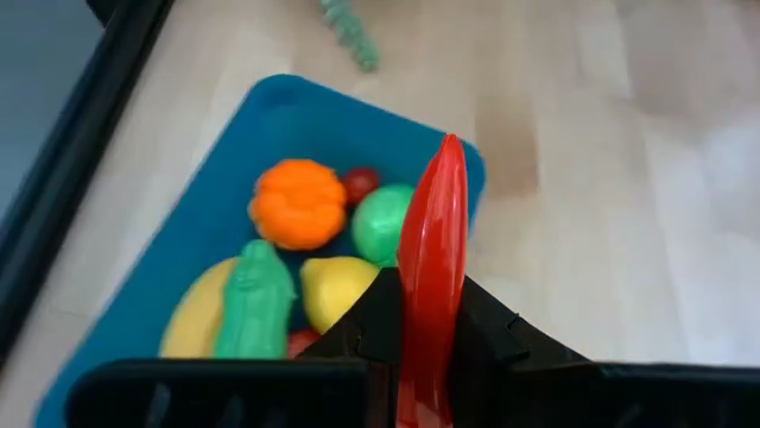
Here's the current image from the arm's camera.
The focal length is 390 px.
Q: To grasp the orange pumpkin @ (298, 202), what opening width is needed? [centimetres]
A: Roughly 5.0 cm.
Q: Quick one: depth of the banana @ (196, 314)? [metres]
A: 0.169 m, roughly.
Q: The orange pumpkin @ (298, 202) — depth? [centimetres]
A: About 19.8 cm.
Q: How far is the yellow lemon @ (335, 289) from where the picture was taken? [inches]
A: About 7.1 in.
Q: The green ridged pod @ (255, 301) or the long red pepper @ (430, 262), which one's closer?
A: Pretty sure it's the long red pepper.
